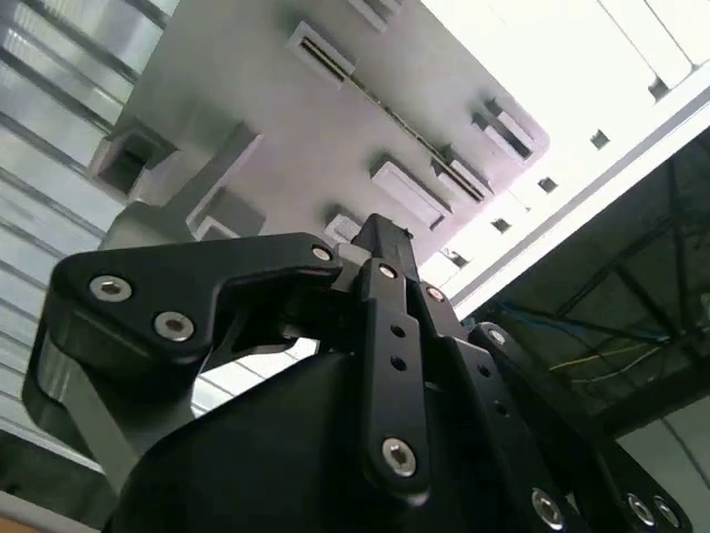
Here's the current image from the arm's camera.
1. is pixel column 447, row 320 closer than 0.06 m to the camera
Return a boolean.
false
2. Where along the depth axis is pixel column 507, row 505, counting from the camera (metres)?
0.066 m
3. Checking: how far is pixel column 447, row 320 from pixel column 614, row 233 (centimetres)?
128.5 cm
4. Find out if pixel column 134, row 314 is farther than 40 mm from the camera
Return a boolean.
true
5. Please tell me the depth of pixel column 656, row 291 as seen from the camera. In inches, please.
50.4 in
